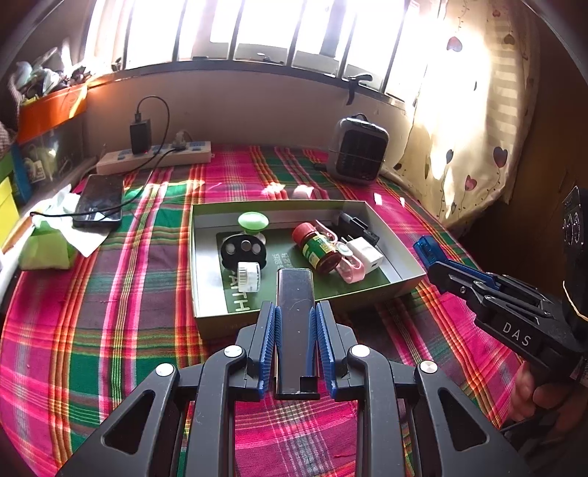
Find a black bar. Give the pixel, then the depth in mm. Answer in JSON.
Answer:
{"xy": [294, 312], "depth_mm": 115}

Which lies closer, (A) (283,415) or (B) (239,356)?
(B) (239,356)

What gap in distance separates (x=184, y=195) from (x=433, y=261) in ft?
1.08

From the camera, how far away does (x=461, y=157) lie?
491 millimetres

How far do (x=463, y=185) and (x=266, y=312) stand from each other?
2.296 feet

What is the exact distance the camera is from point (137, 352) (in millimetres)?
141

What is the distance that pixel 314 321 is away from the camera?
112mm

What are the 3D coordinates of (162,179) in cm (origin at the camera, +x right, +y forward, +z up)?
(-23.1, 33.8, 12.2)

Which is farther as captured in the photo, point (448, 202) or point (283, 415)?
point (448, 202)

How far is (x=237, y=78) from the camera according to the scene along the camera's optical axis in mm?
409

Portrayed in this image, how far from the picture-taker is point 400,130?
56.5cm

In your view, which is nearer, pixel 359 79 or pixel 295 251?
pixel 295 251

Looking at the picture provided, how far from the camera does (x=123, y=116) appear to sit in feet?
1.20

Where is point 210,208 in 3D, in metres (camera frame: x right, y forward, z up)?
(-0.097, 0.249, 0.048)

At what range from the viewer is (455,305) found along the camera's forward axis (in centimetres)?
24.9

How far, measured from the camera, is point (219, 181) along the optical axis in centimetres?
36.2

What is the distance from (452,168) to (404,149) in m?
0.16

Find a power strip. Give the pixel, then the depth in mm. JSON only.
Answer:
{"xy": [174, 159], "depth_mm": 377}

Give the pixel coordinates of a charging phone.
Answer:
(99, 202)

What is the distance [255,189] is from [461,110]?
0.62 metres

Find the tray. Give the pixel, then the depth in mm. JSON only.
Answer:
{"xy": [402, 252], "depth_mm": 263}
